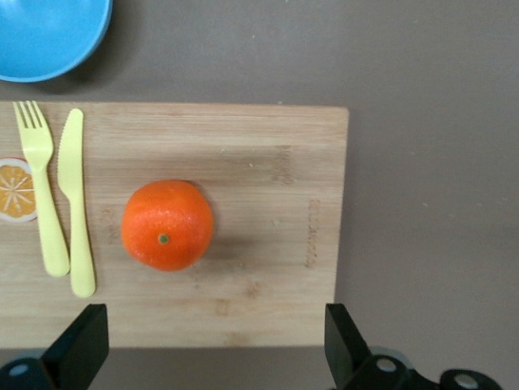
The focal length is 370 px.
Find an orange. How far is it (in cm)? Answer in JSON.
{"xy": [167, 224], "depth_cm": 27.9}
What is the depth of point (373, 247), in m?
0.366
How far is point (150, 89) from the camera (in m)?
0.325
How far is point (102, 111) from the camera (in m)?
0.316
